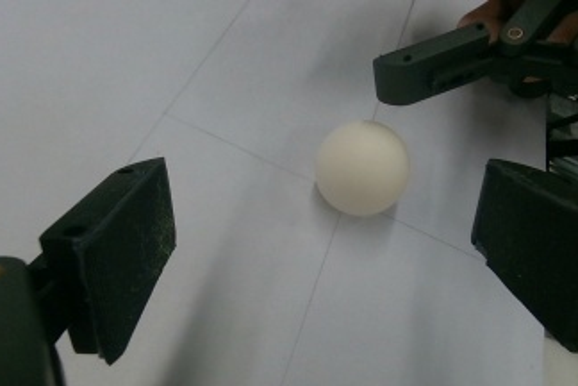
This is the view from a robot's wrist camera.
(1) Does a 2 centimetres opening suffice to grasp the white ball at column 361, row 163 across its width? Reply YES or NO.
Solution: NO
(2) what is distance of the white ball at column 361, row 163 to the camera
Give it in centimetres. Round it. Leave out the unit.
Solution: 15
